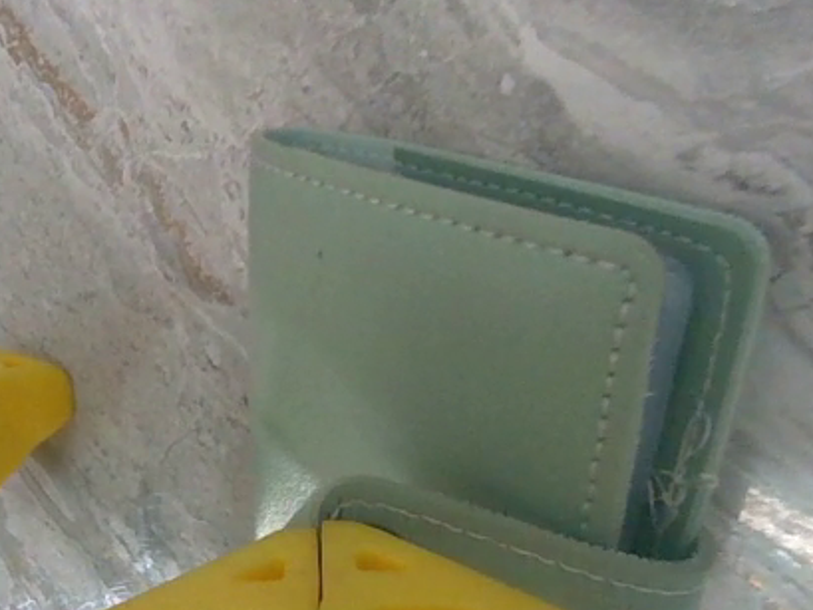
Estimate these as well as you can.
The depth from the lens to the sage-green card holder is 3.3 inches.
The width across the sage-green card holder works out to 2.4 inches.
